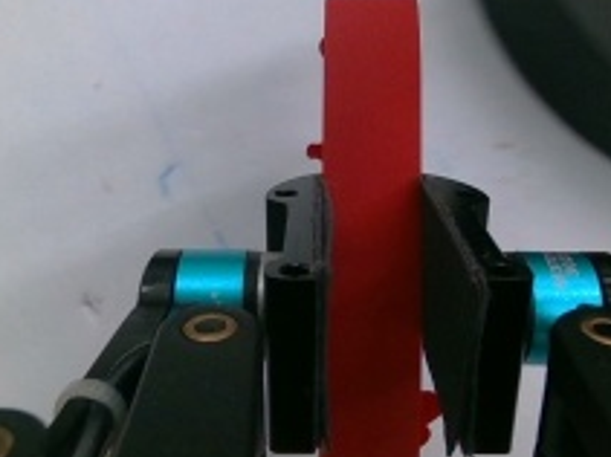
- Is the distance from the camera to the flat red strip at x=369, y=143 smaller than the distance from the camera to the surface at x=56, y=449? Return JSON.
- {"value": false}
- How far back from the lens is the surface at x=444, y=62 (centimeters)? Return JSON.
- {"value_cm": 15.8}
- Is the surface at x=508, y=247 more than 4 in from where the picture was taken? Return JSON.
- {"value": true}
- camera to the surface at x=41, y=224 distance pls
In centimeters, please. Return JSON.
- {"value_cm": 14.5}
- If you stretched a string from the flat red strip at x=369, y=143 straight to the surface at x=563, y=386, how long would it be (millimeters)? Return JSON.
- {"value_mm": 43}
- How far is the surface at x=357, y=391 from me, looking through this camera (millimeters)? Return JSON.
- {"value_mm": 91}
